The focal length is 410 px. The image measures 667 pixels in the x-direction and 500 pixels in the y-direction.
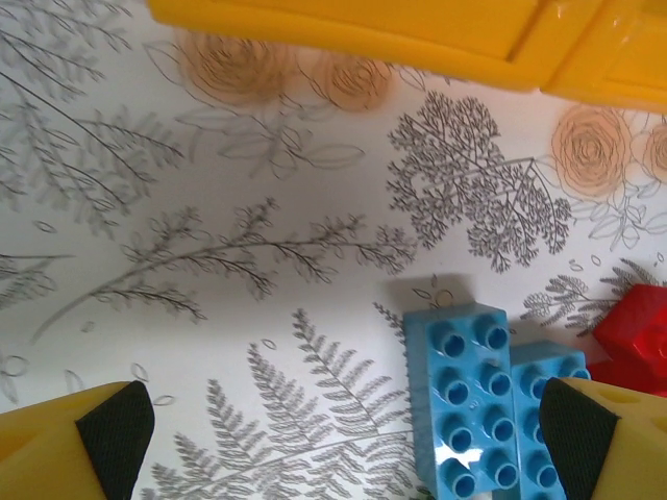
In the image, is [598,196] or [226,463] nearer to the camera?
[226,463]

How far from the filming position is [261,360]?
0.142 m

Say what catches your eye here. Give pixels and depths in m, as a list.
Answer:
- red brick (641, 333): 0.156 m

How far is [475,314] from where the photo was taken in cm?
14.0

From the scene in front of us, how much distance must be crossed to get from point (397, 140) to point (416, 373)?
8.6 centimetres

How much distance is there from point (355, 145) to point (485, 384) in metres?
0.095

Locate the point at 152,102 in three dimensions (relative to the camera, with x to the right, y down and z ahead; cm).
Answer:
(-6.0, -4.8, 13.2)

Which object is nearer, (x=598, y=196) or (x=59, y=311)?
(x=59, y=311)

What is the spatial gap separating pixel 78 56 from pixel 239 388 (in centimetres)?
12.0

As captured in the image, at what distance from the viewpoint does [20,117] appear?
123 millimetres

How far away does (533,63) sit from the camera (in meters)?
0.123

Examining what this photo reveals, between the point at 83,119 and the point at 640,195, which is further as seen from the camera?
the point at 640,195

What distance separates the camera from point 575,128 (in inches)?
6.61

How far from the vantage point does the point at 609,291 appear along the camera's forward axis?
17.4 cm

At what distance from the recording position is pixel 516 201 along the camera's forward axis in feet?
0.533

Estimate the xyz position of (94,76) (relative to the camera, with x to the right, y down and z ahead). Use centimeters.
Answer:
(-7.7, -5.5, 12.8)

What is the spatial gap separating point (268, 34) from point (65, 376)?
0.400ft

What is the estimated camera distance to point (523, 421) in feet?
0.472
